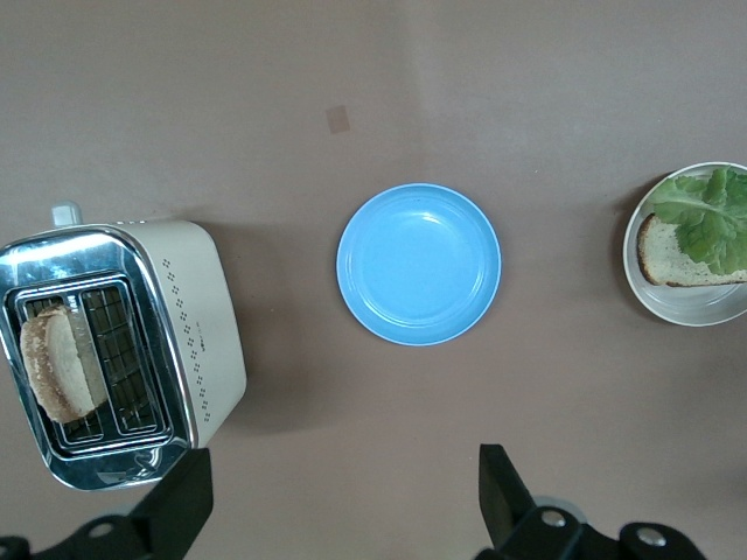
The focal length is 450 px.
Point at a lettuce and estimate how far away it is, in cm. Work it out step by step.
Pixel: (706, 209)
Opposite edges: (696, 177), (696, 261)
Span in pixels = 261 − 177 = 84 px
Physical span ≈ 10.0 cm
Distance = focal length × physical span ÷ span in pixels = 450 × 10.0 ÷ 84 = 53.6 cm
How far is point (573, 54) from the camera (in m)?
0.530
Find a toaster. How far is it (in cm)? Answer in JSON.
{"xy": [141, 286], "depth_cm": 39.7}
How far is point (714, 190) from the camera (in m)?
0.523
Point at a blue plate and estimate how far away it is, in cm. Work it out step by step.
Pixel: (418, 253)
Opposite edges: (337, 264), (501, 264)
Span in pixels = 501 − 337 = 164 px
Physical span ≈ 20.0 cm
Distance = focal length × physical span ÷ span in pixels = 450 × 20.0 ÷ 164 = 54.9 cm
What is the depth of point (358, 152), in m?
0.551
